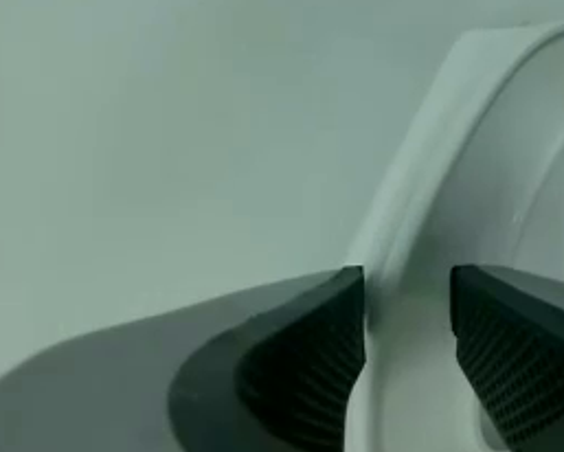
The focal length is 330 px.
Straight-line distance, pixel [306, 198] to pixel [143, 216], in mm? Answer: My estimate is 147 mm.
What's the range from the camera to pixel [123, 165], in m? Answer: Somewhere near 0.263 m.
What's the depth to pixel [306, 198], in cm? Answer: The depth is 34.1 cm.
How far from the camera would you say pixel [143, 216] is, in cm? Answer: Approximately 28.3 cm.
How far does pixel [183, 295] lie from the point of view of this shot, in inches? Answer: It's roughly 12.7 in from the lens.
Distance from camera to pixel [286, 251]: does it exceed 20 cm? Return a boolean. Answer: True
